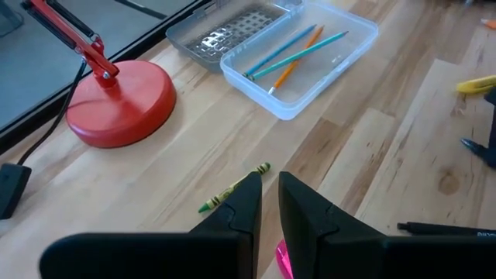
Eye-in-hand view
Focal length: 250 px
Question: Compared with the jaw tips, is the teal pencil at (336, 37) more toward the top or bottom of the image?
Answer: Top

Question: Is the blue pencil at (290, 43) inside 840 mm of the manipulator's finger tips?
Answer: Yes

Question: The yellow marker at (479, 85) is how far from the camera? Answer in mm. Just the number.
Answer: 332

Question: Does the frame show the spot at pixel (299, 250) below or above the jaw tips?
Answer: Below

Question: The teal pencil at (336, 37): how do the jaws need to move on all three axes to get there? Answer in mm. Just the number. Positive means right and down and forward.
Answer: (+127, -76, +333)

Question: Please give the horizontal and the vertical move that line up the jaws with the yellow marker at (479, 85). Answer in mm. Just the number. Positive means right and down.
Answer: (+296, -13)

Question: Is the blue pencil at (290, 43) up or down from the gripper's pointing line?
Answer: up

